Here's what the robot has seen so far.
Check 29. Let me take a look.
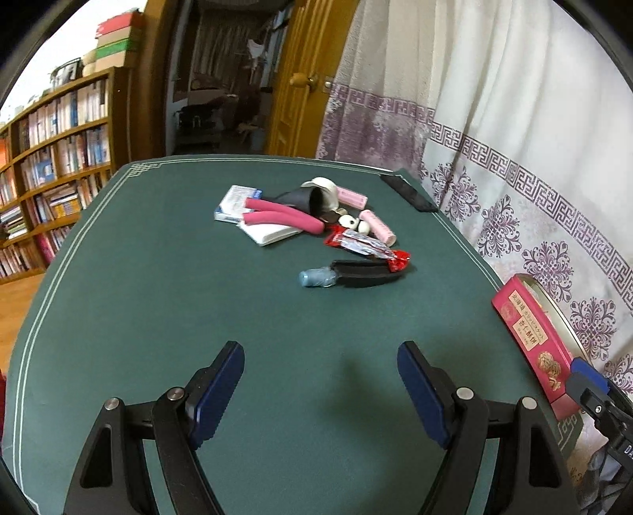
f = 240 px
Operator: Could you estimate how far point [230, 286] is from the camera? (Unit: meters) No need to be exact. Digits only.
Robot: 0.25
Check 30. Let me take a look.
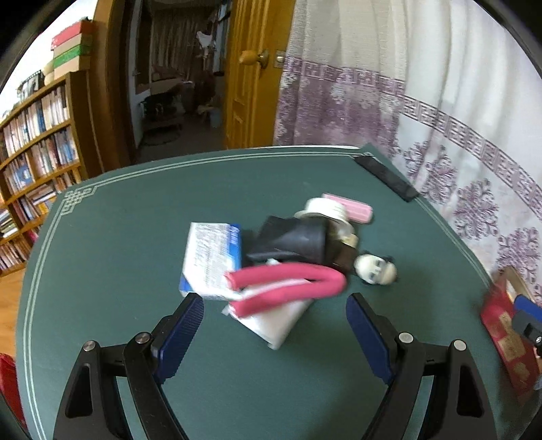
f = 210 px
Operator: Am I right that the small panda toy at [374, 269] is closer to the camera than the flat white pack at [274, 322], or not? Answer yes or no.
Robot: No.
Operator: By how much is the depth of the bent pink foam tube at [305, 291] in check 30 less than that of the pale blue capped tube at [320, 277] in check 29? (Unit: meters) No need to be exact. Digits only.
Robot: 0.10
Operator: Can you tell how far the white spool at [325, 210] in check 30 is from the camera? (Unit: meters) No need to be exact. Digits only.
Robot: 0.21
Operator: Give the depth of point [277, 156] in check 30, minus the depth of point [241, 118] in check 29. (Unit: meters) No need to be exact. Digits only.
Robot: -2.17
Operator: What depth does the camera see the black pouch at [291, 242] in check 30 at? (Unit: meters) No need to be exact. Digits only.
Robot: 0.20
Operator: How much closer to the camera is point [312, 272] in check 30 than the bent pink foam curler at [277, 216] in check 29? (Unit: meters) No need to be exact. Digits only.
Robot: 0.12
